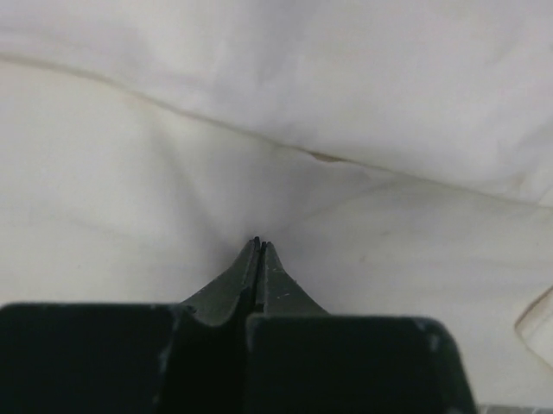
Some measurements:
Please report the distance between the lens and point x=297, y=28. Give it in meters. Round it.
Estimated at 0.14 m.

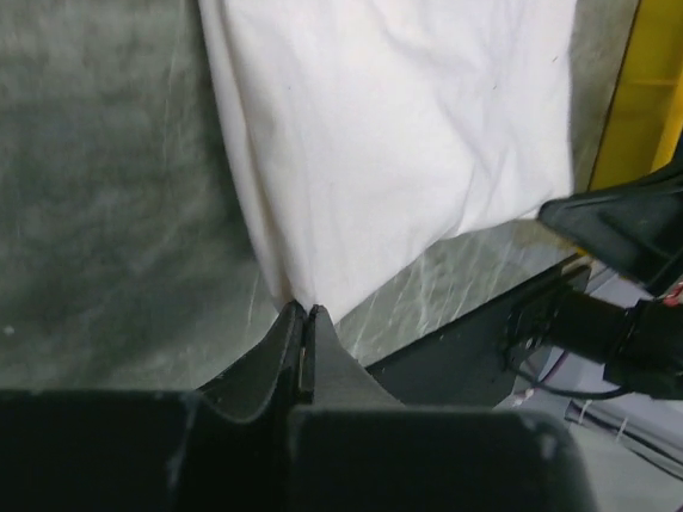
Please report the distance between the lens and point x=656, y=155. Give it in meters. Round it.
Estimated at 0.42 m.

